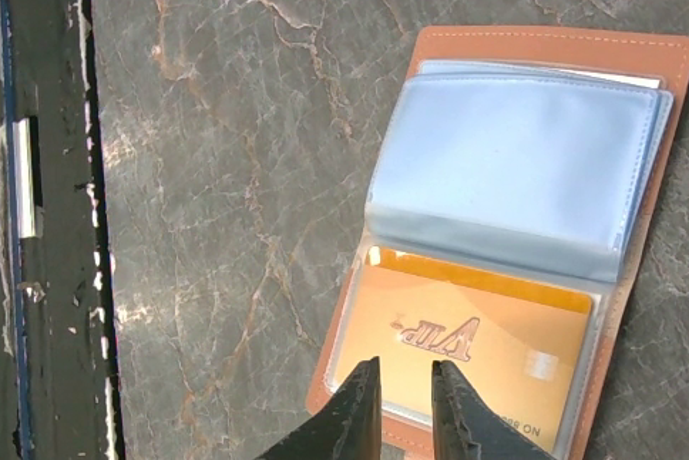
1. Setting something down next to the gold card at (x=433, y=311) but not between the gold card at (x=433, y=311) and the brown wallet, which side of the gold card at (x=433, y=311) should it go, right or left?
left
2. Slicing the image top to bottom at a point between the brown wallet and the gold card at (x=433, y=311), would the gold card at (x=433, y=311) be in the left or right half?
left
